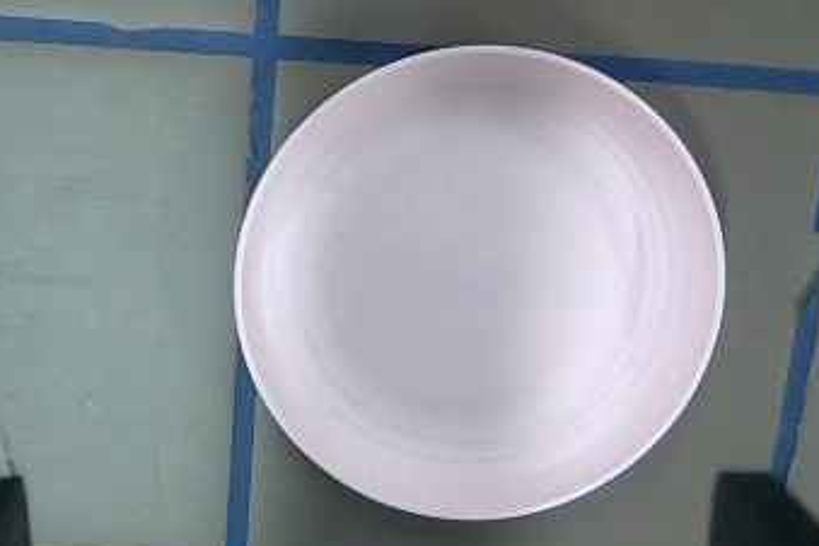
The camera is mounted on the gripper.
measured fingertip distance to the plate at (477, 266) - 0.313 metres
